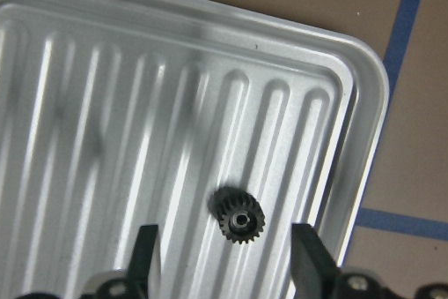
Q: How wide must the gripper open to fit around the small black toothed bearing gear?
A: about 0.020 metres
